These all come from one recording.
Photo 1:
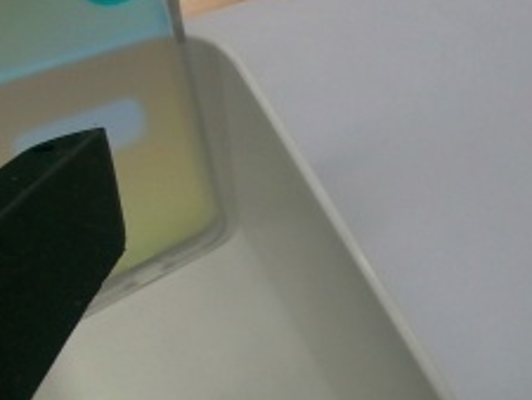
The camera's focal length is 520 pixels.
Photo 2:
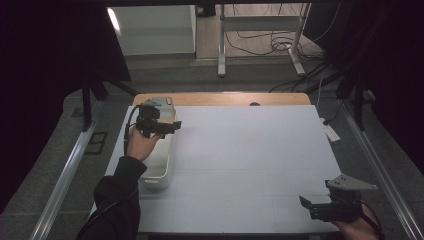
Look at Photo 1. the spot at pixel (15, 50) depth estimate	5.5 in.
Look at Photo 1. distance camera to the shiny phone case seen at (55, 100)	6.1 in.
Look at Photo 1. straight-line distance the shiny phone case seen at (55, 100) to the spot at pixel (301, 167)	2.9 in.
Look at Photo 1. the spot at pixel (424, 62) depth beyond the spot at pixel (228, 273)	2.5 in.
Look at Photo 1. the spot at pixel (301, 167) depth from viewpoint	5.4 in.
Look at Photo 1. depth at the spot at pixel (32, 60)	5.6 in.
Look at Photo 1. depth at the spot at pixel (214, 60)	6.3 in.
